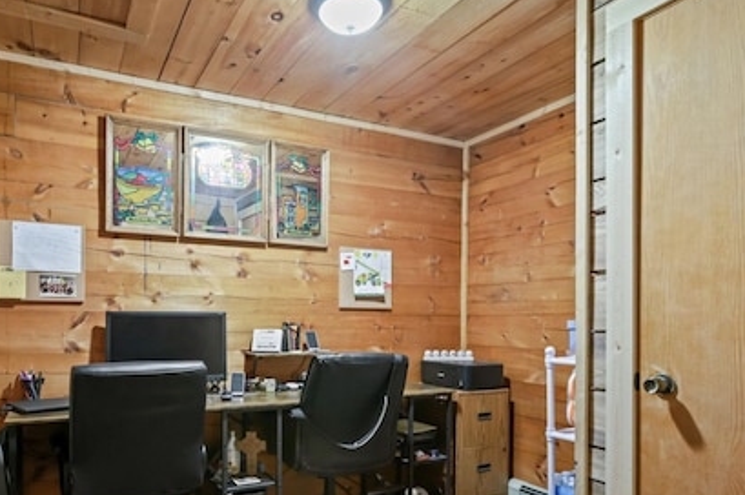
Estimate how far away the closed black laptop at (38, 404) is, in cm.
222.9
